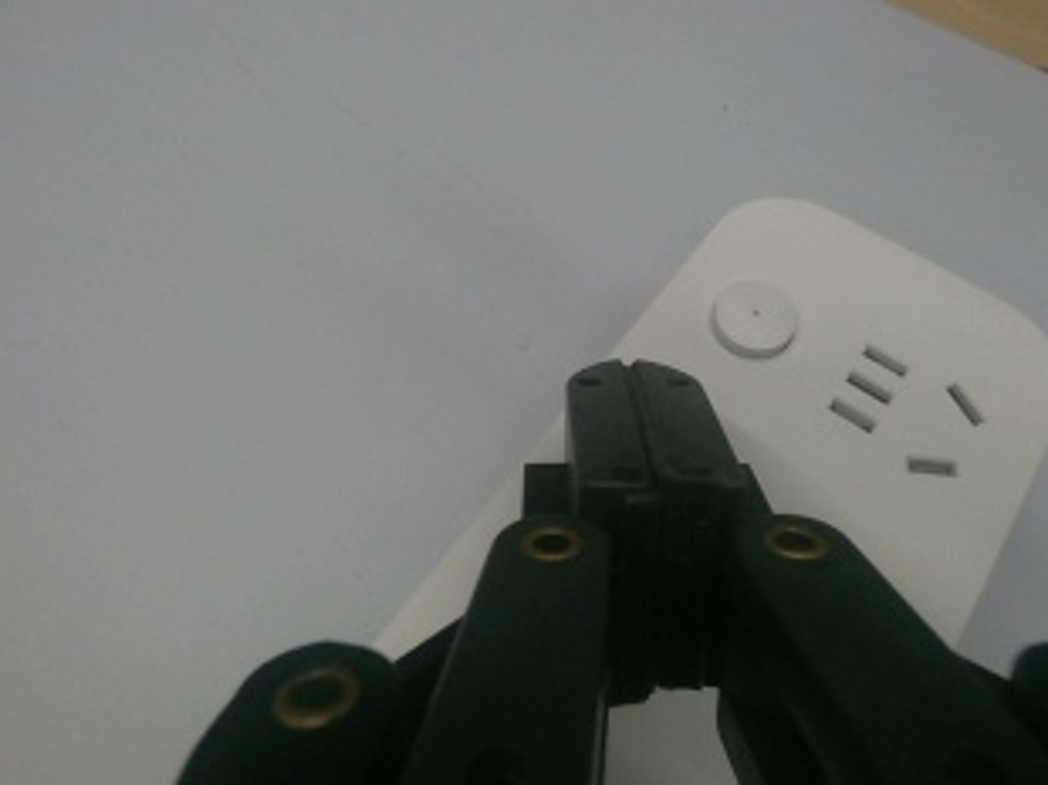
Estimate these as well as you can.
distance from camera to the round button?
Roughly 12.6 cm from the viewpoint.

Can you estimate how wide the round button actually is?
My estimate is 1.5 cm.

